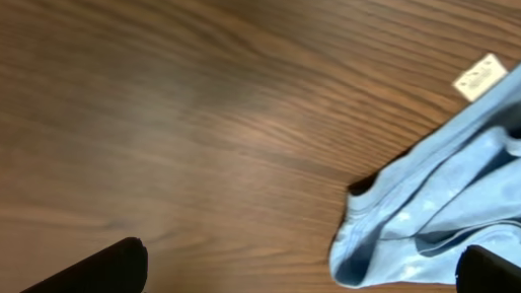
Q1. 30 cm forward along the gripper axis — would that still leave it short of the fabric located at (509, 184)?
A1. Nope.

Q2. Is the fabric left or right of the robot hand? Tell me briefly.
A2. Right, I think.

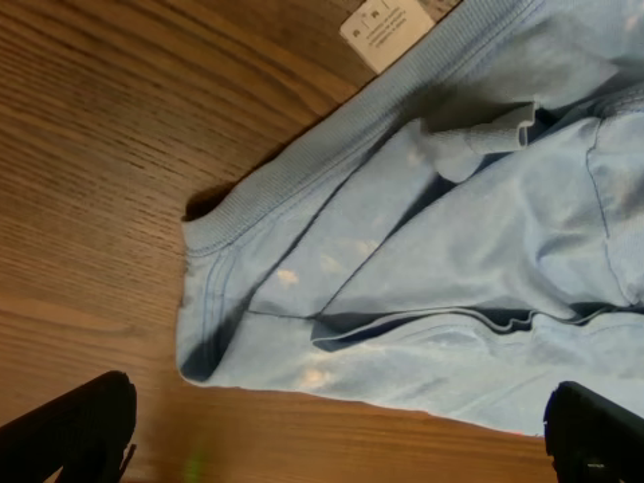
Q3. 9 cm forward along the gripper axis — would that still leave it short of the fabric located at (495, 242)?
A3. Yep.

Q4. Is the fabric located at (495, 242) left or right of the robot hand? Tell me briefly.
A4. Right, I think.

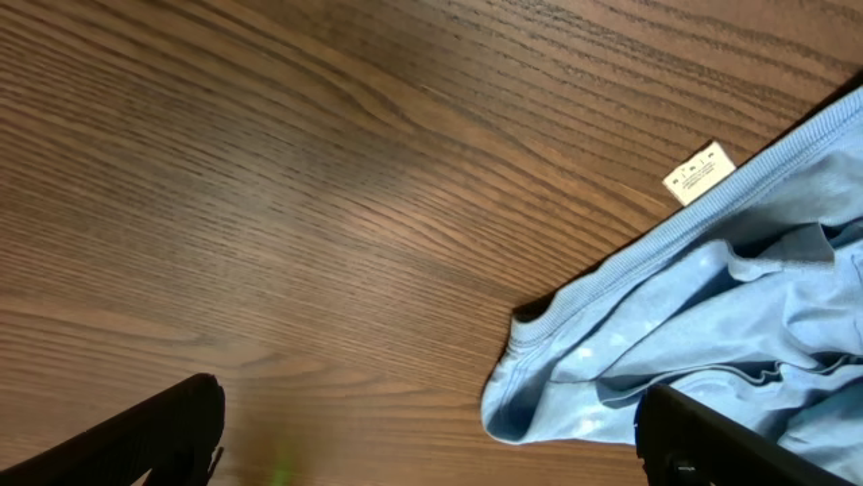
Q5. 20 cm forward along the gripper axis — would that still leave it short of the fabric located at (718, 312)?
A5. Nope.

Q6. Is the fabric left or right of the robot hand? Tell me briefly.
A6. Right, I think.

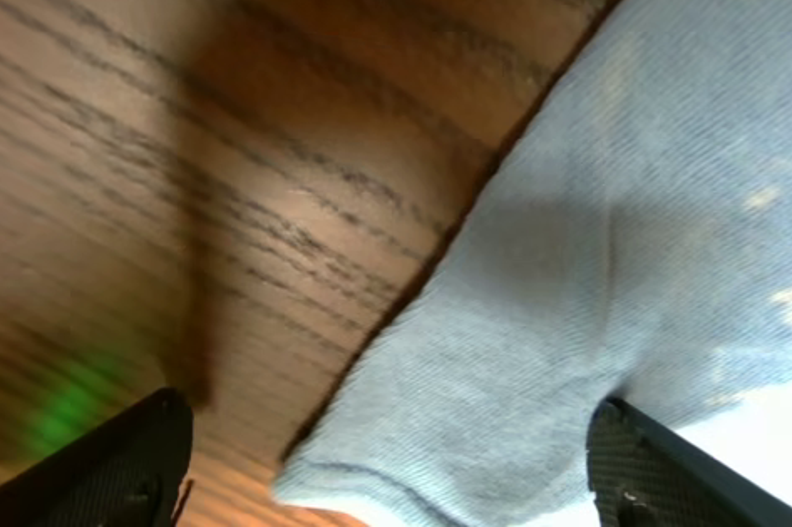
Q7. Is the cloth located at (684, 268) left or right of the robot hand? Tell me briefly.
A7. Right, I think.

